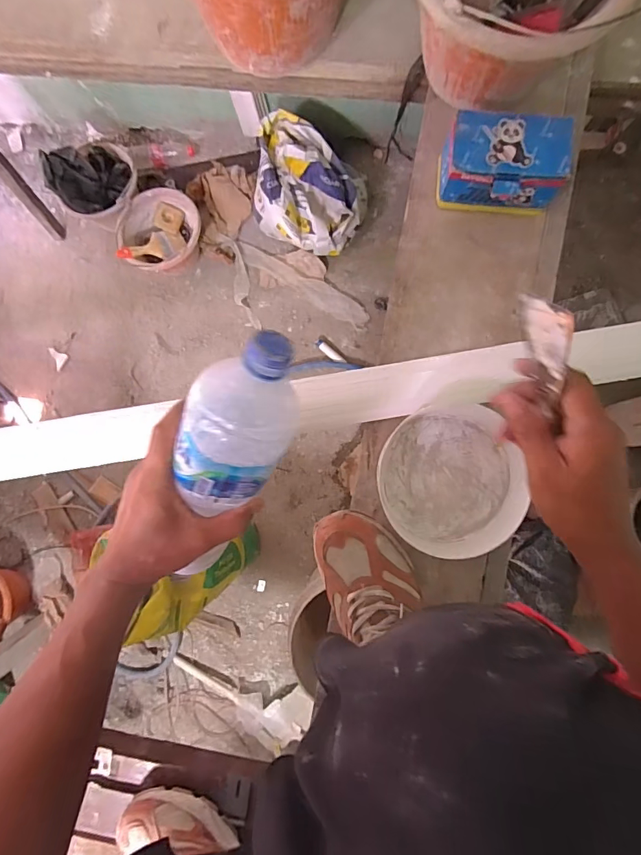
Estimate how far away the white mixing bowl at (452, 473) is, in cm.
53.3
